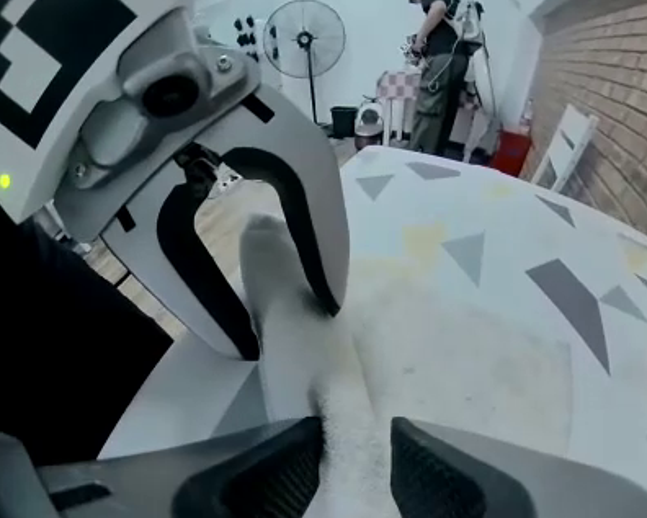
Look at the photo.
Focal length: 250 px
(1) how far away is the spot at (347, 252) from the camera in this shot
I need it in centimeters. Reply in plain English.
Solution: The z-distance from the camera to the spot at (347, 252) is 12.1 cm.
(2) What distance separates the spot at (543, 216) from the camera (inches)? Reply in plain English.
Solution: The spot at (543, 216) appears at a camera distance of 9.8 in.
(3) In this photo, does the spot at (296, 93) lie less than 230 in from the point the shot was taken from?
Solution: Yes
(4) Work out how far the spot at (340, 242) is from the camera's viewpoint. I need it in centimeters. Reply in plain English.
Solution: The spot at (340, 242) lies at roughly 12.0 cm from the camera.
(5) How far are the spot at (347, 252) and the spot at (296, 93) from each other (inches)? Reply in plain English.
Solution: The vector from the spot at (347, 252) to the spot at (296, 93) has a length of 131.4 in.
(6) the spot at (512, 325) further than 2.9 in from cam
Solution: Yes
